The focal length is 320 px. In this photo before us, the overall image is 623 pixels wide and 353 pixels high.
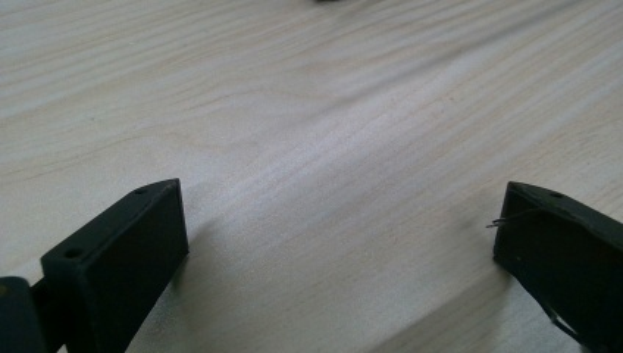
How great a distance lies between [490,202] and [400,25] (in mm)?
86

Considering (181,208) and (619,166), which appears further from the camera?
(619,166)

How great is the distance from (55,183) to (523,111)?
17.4cm

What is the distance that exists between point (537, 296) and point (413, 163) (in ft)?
0.179

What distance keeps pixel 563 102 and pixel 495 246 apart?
6.9cm

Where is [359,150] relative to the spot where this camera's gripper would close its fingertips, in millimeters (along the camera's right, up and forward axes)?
(8, 17, 2)

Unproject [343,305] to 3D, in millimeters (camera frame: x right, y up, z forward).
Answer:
(9, -38, 93)

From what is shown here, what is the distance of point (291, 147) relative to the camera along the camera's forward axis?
0.379 feet

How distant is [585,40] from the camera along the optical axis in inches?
5.39

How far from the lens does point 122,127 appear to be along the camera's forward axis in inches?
4.73

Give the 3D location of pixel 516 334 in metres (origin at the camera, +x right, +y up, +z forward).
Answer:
(0.058, -0.045, 0.090)

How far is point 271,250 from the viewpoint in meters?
0.100

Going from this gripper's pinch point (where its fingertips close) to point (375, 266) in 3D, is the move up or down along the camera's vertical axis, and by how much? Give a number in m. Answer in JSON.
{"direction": "down", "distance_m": 0.020}

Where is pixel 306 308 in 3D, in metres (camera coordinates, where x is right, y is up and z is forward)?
(-0.002, -0.038, 0.093)

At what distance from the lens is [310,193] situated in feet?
0.355

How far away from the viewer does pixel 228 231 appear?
103 millimetres

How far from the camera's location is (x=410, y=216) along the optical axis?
0.343 ft

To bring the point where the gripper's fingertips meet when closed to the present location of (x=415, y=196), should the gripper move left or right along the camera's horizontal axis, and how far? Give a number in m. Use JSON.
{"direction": "right", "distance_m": 0.025}

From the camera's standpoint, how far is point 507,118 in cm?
12.0

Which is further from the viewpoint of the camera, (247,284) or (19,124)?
(19,124)

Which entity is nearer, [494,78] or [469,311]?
[469,311]

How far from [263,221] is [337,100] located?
0.180 ft

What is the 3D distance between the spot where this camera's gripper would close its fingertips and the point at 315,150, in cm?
1.9

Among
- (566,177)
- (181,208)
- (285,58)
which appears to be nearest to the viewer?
(181,208)

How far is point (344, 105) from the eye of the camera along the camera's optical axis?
0.124 meters

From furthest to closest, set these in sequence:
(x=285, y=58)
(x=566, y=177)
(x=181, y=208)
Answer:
(x=285, y=58)
(x=566, y=177)
(x=181, y=208)

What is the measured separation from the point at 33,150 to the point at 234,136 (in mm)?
74
